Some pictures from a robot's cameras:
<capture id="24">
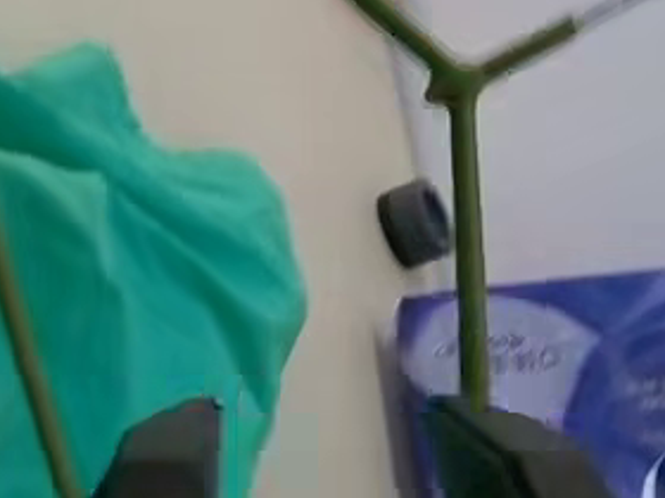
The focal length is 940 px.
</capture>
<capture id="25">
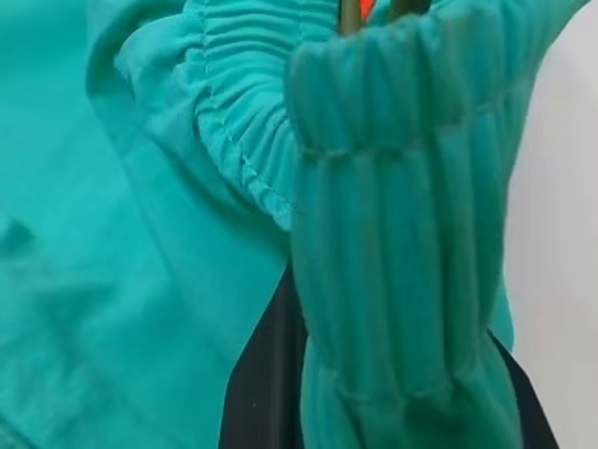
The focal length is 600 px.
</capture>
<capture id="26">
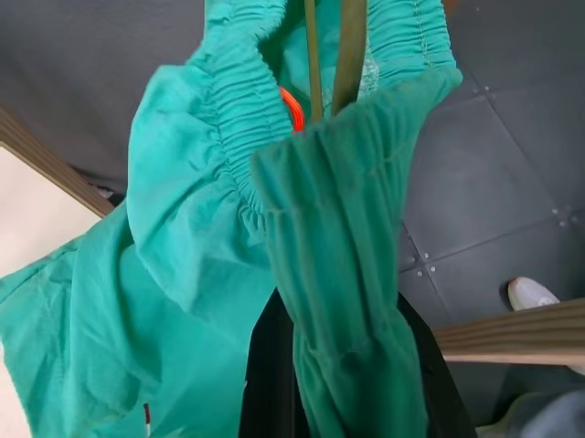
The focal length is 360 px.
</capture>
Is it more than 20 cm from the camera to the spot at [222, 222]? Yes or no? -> no
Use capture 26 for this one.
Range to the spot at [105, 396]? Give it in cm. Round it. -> Maybe 18 cm.
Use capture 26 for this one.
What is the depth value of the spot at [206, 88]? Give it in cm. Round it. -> Approximately 12 cm.
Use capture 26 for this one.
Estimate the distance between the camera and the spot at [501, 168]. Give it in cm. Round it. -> Looks like 93 cm.
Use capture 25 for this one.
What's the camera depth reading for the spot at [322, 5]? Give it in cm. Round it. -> 10 cm.
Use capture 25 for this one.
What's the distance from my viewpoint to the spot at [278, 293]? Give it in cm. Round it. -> 7 cm from the camera.
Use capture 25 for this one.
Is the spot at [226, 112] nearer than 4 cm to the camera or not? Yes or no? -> no
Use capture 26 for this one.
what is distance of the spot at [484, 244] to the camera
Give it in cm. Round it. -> It's about 88 cm away.
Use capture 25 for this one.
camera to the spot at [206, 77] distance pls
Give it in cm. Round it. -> The depth is 10 cm.
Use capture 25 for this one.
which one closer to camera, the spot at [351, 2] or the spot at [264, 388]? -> It looks like the spot at [264, 388] is nearer.
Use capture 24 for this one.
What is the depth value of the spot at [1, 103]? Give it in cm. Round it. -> 32 cm or so.
